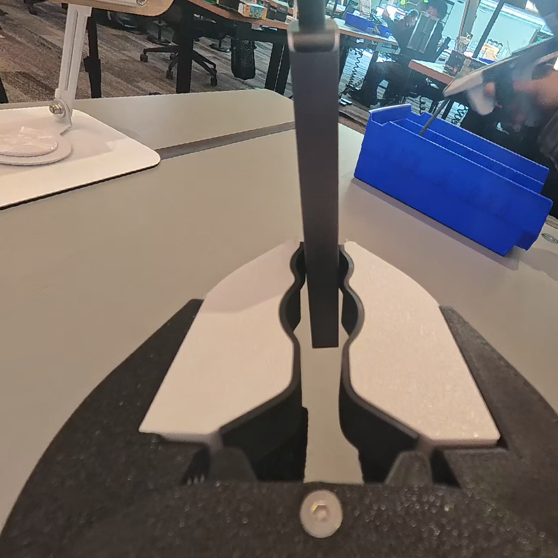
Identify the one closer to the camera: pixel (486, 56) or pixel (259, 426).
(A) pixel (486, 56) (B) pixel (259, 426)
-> (B) pixel (259, 426)
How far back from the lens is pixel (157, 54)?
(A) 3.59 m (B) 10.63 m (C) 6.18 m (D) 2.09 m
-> (A) 3.59 m
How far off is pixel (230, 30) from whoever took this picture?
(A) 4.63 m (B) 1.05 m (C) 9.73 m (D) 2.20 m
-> (D) 2.20 m
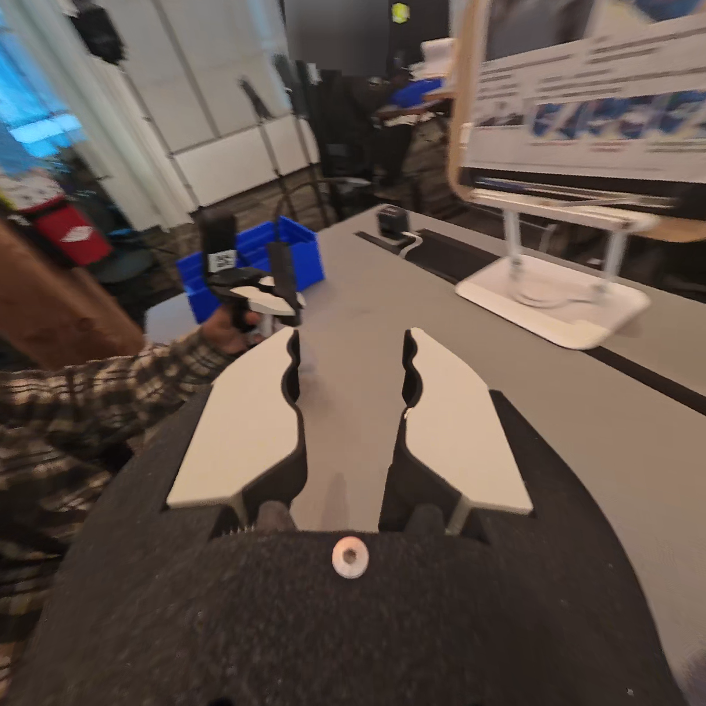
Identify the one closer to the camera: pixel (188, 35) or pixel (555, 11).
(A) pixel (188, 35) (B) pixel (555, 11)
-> (B) pixel (555, 11)
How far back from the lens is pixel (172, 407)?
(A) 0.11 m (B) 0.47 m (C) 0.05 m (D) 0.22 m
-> (B) 0.47 m
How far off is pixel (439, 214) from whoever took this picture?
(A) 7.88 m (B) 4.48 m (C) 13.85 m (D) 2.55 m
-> (D) 2.55 m
